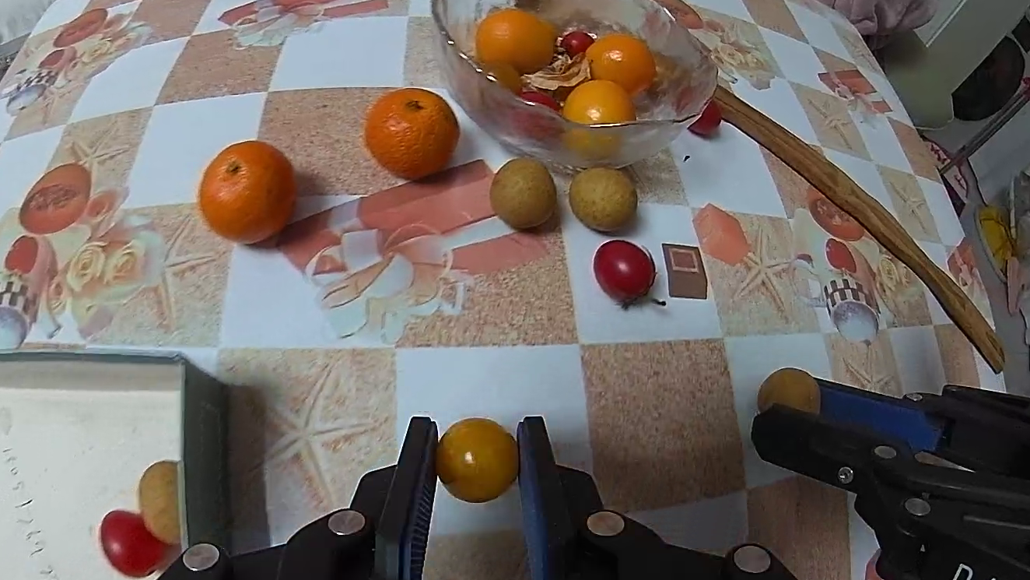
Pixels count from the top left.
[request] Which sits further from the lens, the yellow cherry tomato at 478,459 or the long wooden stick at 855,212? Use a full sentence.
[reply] Measured from the camera, the farther of the long wooden stick at 855,212 and the yellow cherry tomato at 478,459 is the long wooden stick.
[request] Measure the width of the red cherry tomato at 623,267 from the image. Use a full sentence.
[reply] The red cherry tomato at 623,267 is approximately 2.5 centimetres in width.
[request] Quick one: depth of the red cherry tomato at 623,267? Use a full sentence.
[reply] Relative to the camera, the red cherry tomato at 623,267 sits at a depth of 16.7 centimetres.
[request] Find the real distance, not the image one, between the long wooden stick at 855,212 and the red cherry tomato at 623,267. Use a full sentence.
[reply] Taking depth into account, the long wooden stick at 855,212 and the red cherry tomato at 623,267 are 18.8 centimetres apart.
